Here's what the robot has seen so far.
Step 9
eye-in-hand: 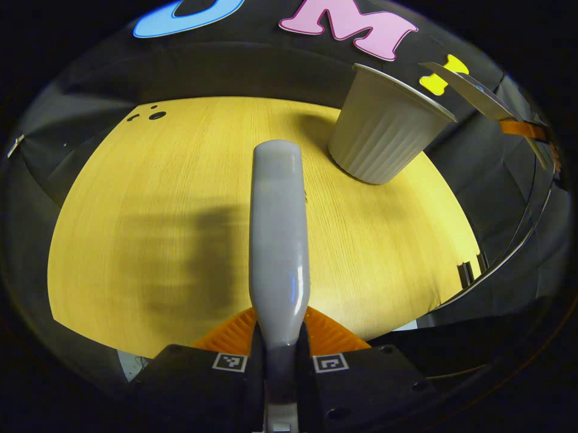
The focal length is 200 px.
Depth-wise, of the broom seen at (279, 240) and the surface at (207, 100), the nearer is the broom seen at (279, 240).
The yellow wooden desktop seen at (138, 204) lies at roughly 23.5 cm from the camera.
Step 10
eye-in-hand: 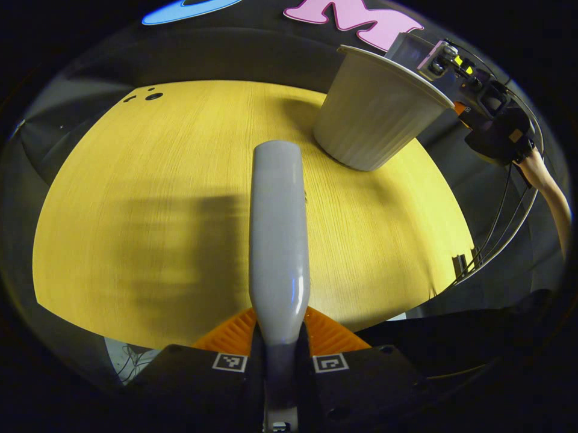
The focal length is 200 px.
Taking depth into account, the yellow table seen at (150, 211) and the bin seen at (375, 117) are 34.5 cm apart.
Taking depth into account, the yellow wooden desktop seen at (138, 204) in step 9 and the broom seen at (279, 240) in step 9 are 26.7 cm apart.
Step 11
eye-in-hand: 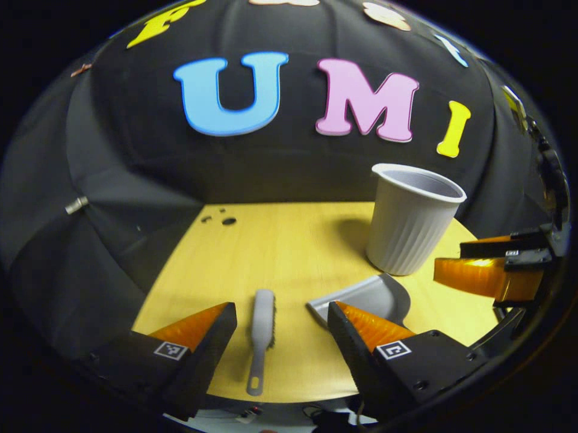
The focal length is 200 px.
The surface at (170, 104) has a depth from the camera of 36.0 cm.
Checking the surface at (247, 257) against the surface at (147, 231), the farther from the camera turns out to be the surface at (147, 231).
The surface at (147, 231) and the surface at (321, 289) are 61.0 cm apart.
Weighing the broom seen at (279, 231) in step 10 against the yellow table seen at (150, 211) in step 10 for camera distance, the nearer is the broom.
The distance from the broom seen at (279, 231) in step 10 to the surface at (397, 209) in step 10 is 30.6 cm.
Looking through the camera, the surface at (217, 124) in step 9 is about 36.5 cm away.
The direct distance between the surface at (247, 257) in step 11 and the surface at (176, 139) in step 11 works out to 42.3 cm.
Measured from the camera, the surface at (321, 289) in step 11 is 36.3 cm away.
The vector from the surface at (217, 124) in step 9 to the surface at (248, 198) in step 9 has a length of 24.2 cm.
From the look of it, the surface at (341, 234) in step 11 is 54.0 cm from the camera.
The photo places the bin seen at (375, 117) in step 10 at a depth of 22.8 cm.
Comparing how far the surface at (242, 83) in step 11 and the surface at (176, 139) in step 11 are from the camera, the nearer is the surface at (242, 83) in step 11.
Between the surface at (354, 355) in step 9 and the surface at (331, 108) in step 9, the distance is 67.7 cm.
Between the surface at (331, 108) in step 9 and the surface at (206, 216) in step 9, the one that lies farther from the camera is the surface at (331, 108) in step 9.
